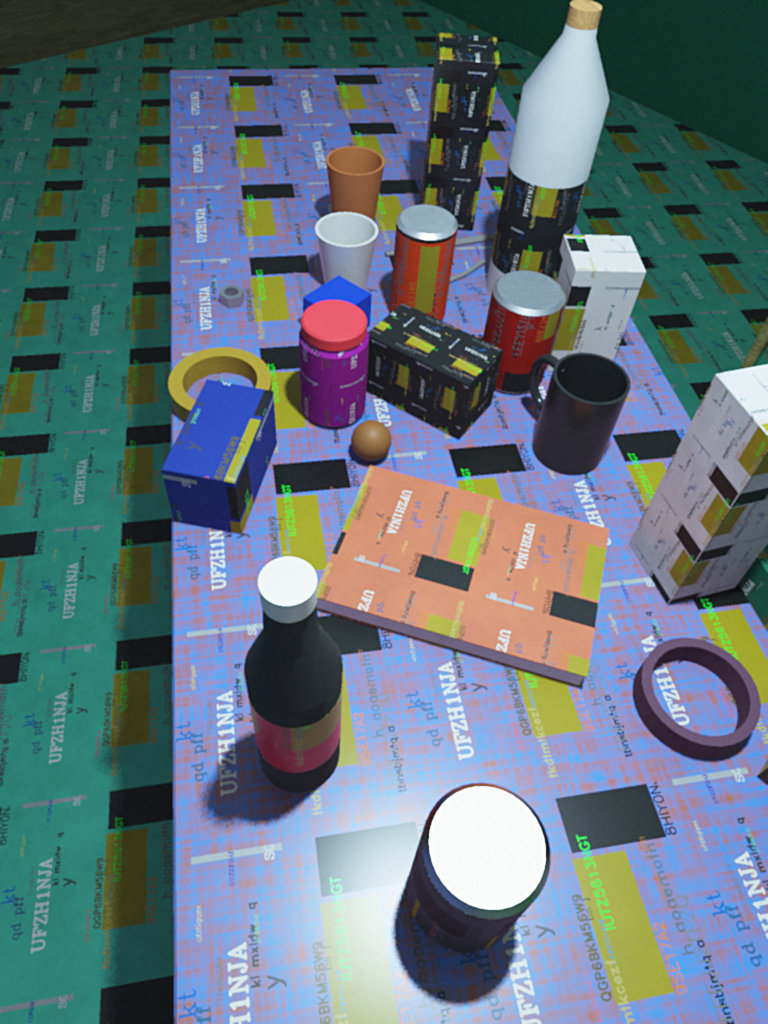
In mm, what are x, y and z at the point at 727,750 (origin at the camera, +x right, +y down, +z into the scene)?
(261, 181, 586)

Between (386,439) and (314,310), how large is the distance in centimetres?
13.9

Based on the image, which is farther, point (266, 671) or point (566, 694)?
point (566, 694)

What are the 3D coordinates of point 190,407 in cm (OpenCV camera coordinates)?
(-19.2, -10.4, 76.5)

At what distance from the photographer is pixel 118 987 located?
3.940 ft

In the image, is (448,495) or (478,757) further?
(448,495)

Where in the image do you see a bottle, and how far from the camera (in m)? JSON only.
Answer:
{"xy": [552, 149], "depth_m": 0.785}

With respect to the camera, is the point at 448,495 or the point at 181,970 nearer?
the point at 181,970

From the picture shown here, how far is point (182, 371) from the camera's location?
797 millimetres

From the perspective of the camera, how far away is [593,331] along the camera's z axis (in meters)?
0.826

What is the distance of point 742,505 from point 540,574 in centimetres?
17.1

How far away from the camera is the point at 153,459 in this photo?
1888mm

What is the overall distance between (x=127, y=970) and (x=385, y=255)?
1150 mm

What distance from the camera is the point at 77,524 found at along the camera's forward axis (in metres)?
1.752

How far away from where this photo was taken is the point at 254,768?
22.35 inches

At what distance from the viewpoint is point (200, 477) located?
64.7 cm

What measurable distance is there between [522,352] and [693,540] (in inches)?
10.75

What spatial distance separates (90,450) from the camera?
1894 millimetres
